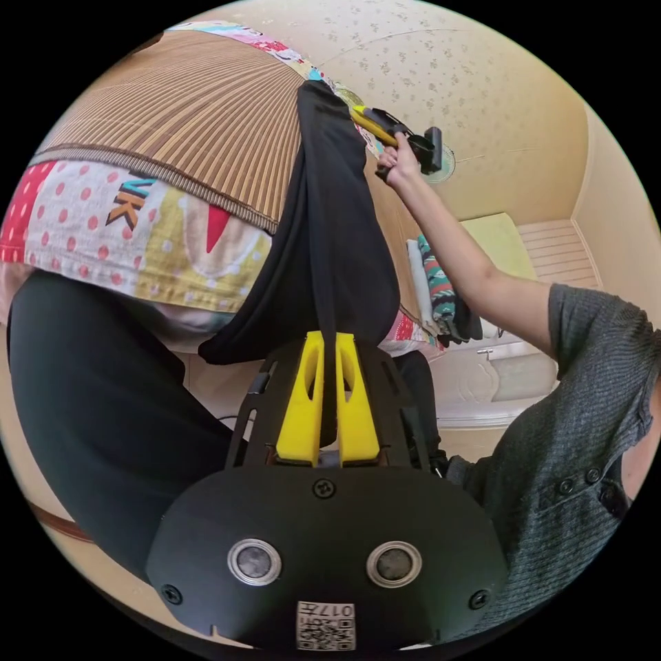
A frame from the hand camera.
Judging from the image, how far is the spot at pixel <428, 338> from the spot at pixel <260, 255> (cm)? 95.1
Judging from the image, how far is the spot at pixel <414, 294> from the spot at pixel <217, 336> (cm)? 80.3
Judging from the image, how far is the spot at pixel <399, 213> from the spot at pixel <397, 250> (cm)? 39.9
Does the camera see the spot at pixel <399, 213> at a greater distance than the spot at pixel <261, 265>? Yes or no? Yes.
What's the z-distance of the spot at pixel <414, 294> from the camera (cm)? 81.8
